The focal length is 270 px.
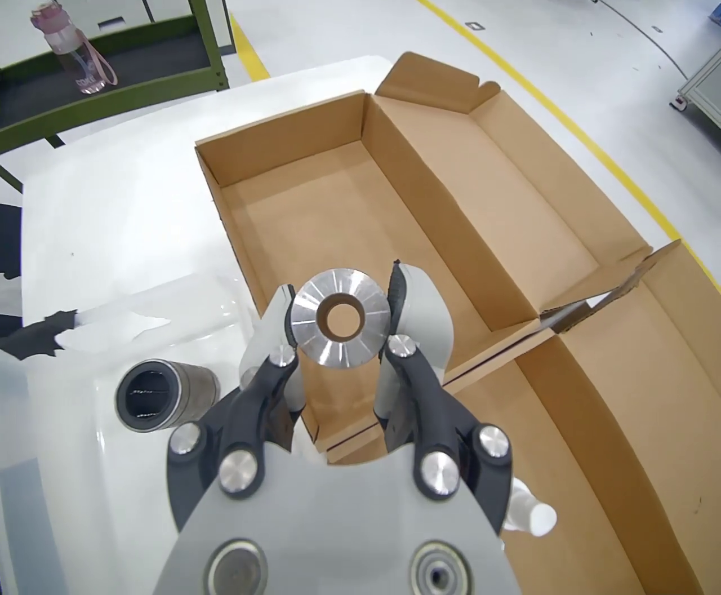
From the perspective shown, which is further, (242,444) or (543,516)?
(543,516)

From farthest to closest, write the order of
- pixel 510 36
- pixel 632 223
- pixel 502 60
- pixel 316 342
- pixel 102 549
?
pixel 510 36, pixel 502 60, pixel 632 223, pixel 102 549, pixel 316 342

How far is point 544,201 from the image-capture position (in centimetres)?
35.3

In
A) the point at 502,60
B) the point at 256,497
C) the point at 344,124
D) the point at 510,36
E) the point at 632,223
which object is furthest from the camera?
the point at 510,36

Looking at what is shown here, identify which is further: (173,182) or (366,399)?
(173,182)

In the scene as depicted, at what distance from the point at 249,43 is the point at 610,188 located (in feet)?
6.389

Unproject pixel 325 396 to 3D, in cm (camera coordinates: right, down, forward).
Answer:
(-2.5, 10.7, 25.1)

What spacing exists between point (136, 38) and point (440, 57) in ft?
4.589

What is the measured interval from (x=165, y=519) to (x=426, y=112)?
519 millimetres

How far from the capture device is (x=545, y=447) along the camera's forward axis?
23.9 cm

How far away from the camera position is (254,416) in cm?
6.9

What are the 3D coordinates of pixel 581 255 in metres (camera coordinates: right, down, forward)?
(0.286, -0.034, 0.319)

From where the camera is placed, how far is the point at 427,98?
350 millimetres

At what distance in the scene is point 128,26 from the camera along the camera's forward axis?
3.773 feet

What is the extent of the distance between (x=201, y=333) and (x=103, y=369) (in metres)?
0.100

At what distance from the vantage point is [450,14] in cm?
160.1

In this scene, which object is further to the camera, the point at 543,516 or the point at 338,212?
the point at 338,212

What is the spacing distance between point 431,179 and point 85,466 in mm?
427

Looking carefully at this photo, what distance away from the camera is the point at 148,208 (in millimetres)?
325

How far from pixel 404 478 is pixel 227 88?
934 mm

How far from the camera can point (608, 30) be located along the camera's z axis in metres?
1.682

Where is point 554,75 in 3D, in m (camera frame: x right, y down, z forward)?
(1.137, -1.158, 1.386)

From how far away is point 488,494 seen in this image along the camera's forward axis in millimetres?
57
